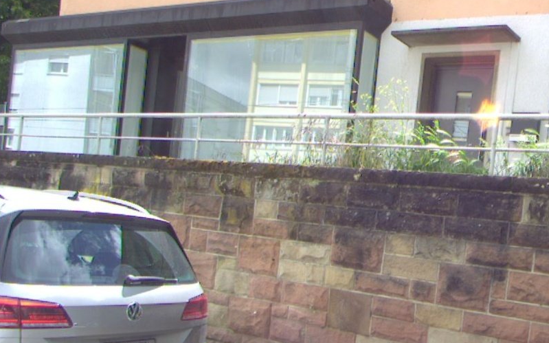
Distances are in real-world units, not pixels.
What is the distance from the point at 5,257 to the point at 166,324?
3.16 feet

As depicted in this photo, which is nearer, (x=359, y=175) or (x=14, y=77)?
(x=359, y=175)

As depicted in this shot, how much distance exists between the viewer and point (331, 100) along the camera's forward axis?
10.3 metres

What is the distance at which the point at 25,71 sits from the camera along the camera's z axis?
1496cm

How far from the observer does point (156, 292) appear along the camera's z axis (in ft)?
14.6

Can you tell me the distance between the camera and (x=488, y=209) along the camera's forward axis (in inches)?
178

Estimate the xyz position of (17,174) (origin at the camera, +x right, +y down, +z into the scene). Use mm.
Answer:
(-2851, 90, 8652)

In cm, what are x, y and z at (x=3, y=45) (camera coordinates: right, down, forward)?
(-590, -261, 1752)

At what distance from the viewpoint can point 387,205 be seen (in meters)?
5.11

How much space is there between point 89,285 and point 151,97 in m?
9.50

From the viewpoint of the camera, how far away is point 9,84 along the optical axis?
1665 cm

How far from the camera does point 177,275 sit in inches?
180

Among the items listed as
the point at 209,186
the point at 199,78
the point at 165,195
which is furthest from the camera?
the point at 199,78

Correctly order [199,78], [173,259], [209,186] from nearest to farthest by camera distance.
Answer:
[173,259] → [209,186] → [199,78]

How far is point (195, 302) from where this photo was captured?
4750 millimetres

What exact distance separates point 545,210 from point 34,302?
306 cm

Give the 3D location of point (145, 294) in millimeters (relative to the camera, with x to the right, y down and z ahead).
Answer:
(-764, 733, 4341)

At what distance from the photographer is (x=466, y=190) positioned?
4.66 meters

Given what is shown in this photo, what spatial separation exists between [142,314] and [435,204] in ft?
6.88

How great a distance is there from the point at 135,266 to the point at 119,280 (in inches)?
5.7

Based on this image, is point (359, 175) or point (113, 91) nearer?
point (359, 175)

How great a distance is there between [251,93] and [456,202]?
22.5 feet
